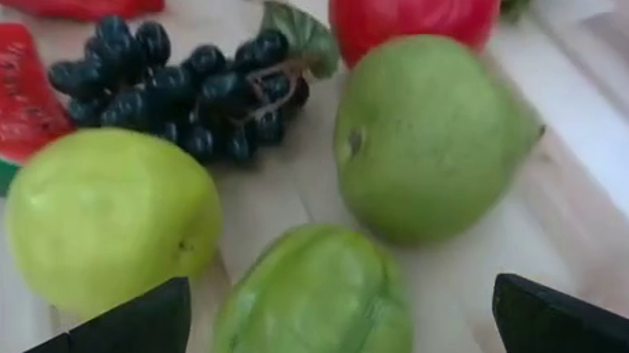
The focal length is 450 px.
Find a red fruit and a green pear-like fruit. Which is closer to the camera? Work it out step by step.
Red fruit: pixel (389, 3), depth ≈ 19.4 cm
Green pear-like fruit: pixel (439, 132), depth ≈ 15.0 cm
Compare the depths: 15.0 < 19.4
Answer: green pear-like fruit
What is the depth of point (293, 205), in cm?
21.2
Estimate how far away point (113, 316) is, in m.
0.081
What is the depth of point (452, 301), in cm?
18.4
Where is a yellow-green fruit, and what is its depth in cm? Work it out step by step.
Position in the image: (113, 210)
Edge pixels: (12, 254), (206, 173)
Size in the image = √((206 − 12)² + (254 − 173)²) = 210 px
True size ≈ 7.2 cm
Depth = focal length × true size / size in the image = 450 × 7.2 / 210 = 15.4 cm
